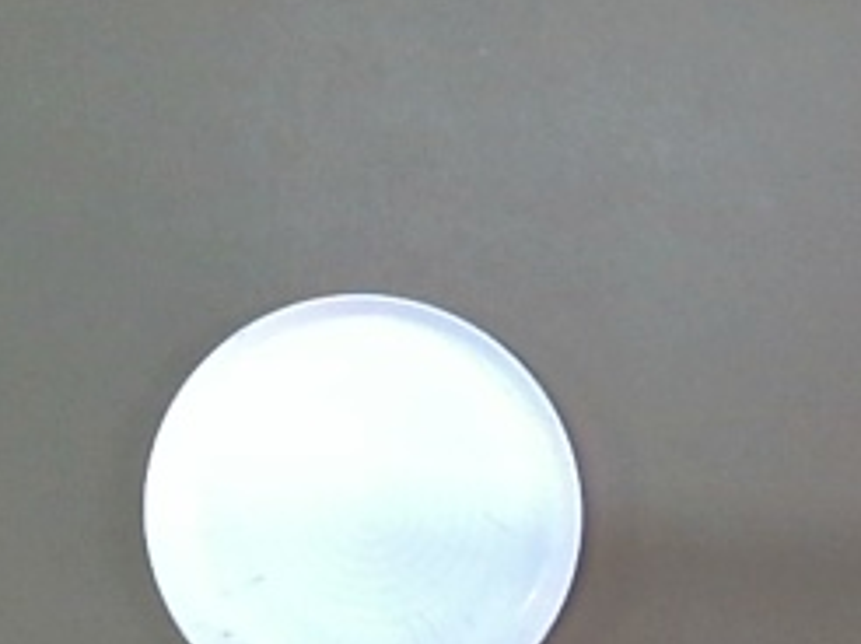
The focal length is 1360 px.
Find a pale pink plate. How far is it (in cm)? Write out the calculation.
Location: (365, 512)
Edge pixels: (145, 512), (582, 512)
Apparent size = 582 - 145 = 437 px
Real size ≈ 18.7 cm
Distance = focal length × real size / apparent size = 1360 × 18.7 / 437 = 58.2 cm
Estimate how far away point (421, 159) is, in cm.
57.7
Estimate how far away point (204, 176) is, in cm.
58.0
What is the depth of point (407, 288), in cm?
58.0
